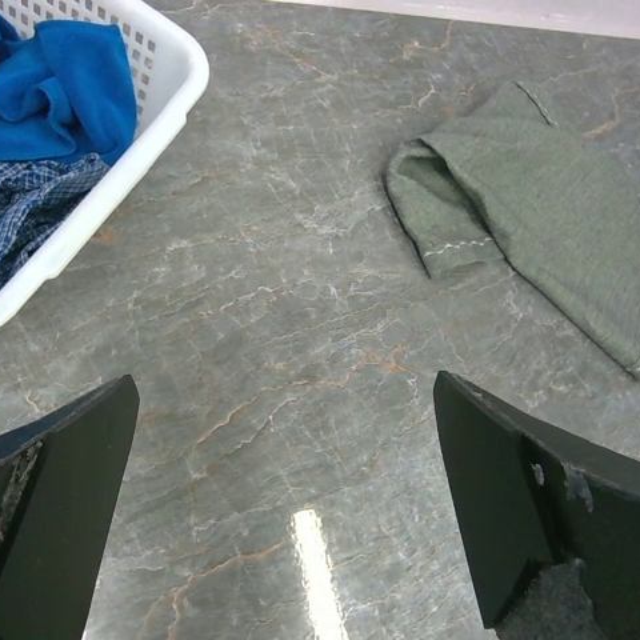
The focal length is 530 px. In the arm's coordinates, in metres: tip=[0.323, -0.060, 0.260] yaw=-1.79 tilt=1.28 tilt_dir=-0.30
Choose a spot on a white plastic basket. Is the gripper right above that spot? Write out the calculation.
White plastic basket: at (168, 60)
Where the gripper would land: (197, 475)
Error right in the picture ≈ -0.048 m
Error up in the picture ≈ 0.275 m
Picture right, in the arm's axes = (cos(yaw), sin(yaw)) = (cos(-1.79), sin(-1.79)) = (-0.217, -0.976)
Picture up, in the arm's axes = (-sin(yaw), cos(yaw)) = (0.976, -0.217)
Move = error right · picture right + error up · picture up = -0.048 · (-0.217, -0.976) + 0.275 · (0.976, -0.217) = (0.279, -0.013) m
Goal = tip + move = (0.323, -0.060) + (0.279, -0.013) = (0.602, -0.073) m
Distance to move = √(0.279² + (-0.013)²) = 0.279 m
Lined up (within 0.02 m)? 0.279 ≥ 0.02, so no
